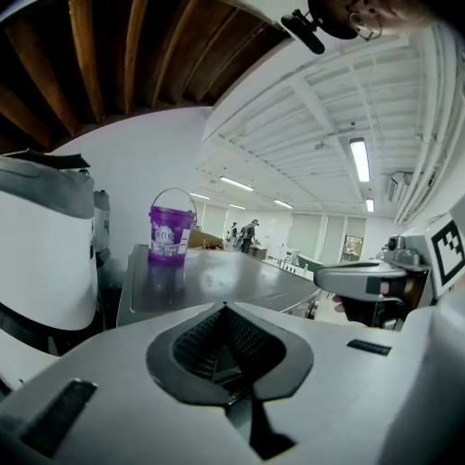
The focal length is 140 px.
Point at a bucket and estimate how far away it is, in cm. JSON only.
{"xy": [173, 225], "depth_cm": 41.0}
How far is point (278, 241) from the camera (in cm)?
574.1
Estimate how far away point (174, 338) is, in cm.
5.4
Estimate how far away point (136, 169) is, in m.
1.180
